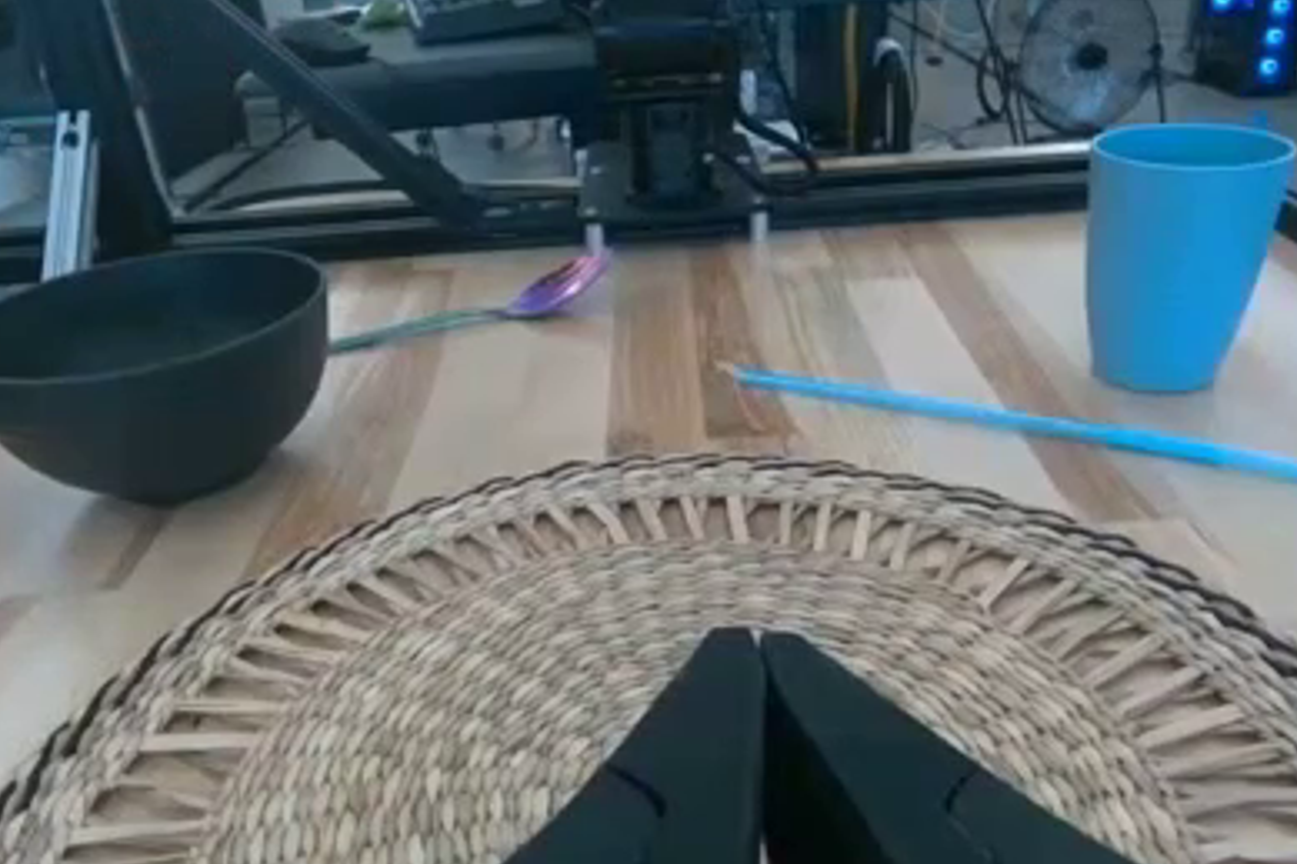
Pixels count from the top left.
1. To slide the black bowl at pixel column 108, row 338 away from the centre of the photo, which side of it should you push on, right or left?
right
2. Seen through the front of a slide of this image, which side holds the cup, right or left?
right
